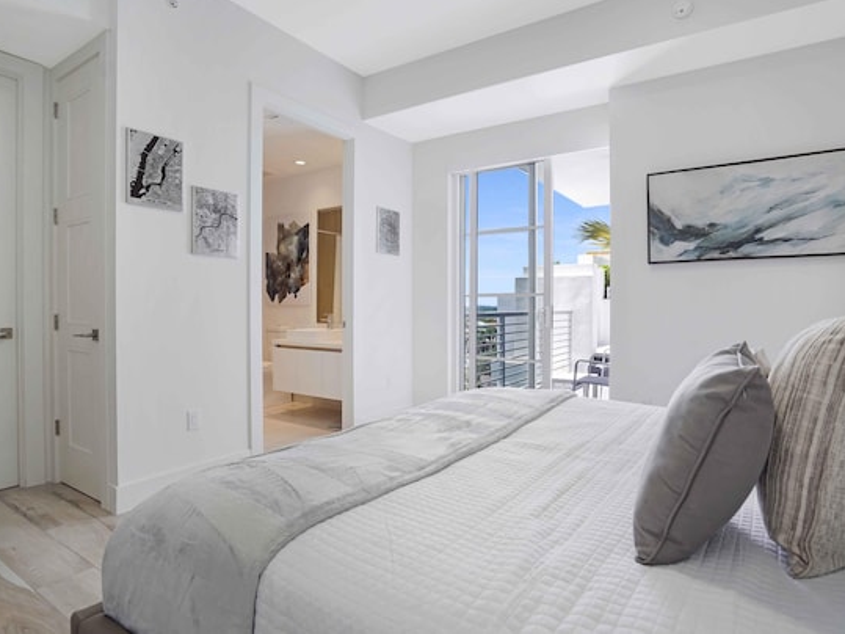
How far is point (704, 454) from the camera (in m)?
0.827
